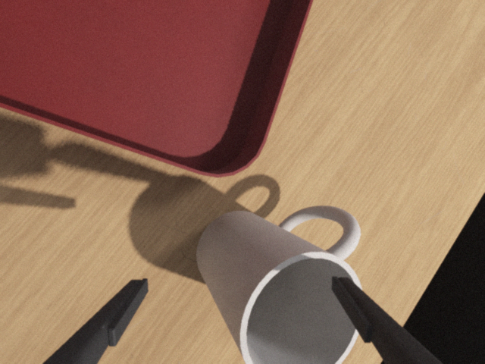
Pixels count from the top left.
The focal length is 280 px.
The fingertips would draw even with the mug after a forward move of 2.6 inches.
Given point (76, 117) and point (223, 11), the closer one to the gripper is point (76, 117).
Only counting the approach direction, point (148, 100) is forward of the fingertip plane by 3.5 inches.
In its own frame, the gripper should go toward point (148, 100) by 2.6 inches to the left and 3.7 inches up.
